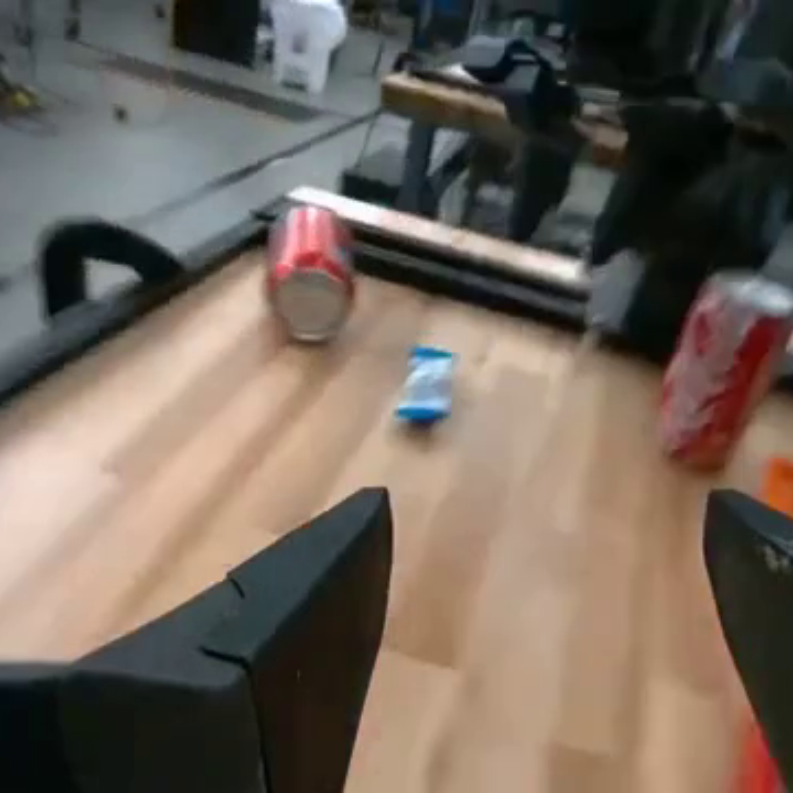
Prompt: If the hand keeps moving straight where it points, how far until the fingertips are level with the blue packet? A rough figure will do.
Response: approx. 13 inches

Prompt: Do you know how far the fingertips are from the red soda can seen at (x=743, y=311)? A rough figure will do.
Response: approx. 14 inches

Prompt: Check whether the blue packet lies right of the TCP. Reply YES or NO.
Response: NO

